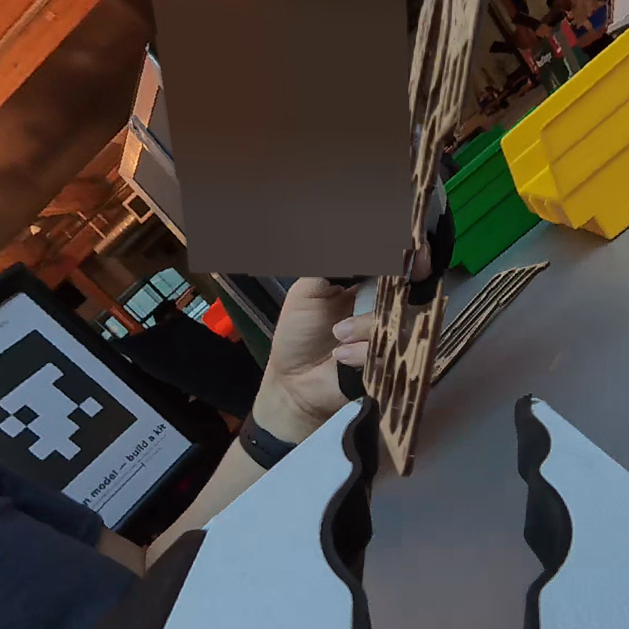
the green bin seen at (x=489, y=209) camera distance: 77.0 cm
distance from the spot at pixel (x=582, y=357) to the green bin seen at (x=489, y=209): 46.4 cm
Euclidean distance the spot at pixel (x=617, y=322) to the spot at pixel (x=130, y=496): 65.2 cm
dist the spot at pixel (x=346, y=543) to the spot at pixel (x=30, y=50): 581.7 cm
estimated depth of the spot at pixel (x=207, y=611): 7.8 cm
